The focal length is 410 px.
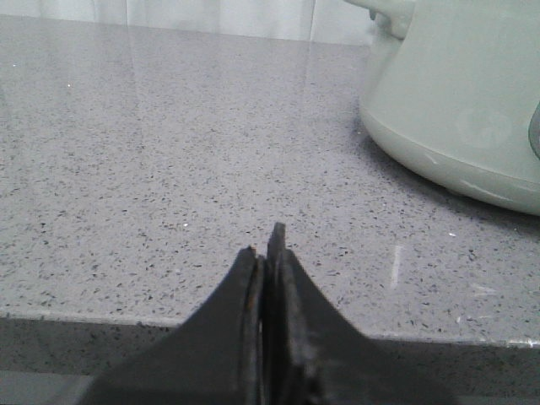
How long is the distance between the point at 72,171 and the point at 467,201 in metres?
0.269

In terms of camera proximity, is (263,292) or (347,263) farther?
(347,263)

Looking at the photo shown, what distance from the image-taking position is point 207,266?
0.210 meters

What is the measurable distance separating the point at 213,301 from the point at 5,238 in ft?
0.612

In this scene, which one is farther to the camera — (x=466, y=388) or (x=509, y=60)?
(x=509, y=60)

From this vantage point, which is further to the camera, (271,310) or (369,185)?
(369,185)

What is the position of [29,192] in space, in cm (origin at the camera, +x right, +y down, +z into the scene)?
(-14.8, 0.5, 25.5)

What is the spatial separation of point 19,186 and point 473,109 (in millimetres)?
279

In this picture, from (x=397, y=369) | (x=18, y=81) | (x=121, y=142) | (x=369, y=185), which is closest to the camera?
(x=397, y=369)

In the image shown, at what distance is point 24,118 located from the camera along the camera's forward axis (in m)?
0.352

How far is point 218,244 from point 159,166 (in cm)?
9.9

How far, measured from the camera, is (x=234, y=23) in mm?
732

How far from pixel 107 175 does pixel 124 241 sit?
76 mm

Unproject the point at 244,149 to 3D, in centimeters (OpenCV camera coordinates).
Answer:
(-2.1, -2.7, 33.3)

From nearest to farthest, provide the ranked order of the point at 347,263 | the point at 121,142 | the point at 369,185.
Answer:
the point at 347,263, the point at 369,185, the point at 121,142

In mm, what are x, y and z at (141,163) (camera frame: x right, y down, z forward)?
(-93, -15, 300)

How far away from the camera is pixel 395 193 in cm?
28.8

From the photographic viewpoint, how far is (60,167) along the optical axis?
0.284 meters

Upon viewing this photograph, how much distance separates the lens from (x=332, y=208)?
0.869ft

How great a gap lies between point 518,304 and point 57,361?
8.49 inches

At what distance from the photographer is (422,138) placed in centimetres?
26.8

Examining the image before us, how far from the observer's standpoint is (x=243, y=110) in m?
0.411

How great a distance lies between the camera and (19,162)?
0.942ft
